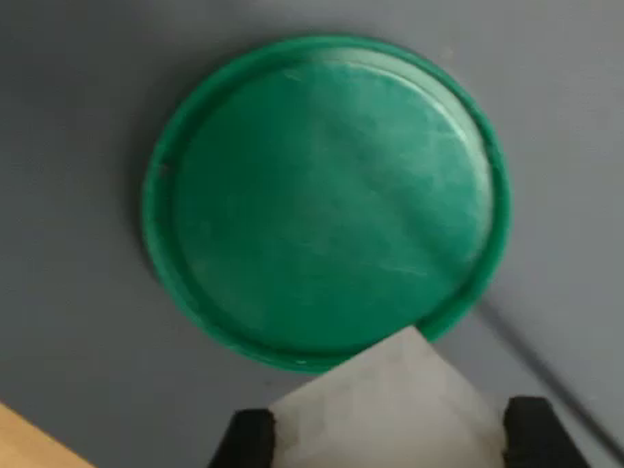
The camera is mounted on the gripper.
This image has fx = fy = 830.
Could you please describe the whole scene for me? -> A round green plastic lid or shallow dish with a raised rim lies on a plain grey surface. A pale, flat-sided object with a pointed corner comes in from the bottom edge, between two dark shapes that look like gripper fingers, and overlaps the rim. A thin shadow runs across the surface towards the lower right, and a bit of something light brown shows in the bottom left corner.
Find the depth of the point at (386, 438). -> 11 centimeters.
Looking at this photo, what's the depth of the spot at (13, 424)? -> It's roughly 23 centimeters from the lens.
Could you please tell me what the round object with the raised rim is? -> A green plastic lid or shallow dish.
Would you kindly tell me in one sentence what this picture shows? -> The picture shows a close view of a round green lid-like object on a grey surface, with a whitish object between dark gripper fingers at the bottom edge.
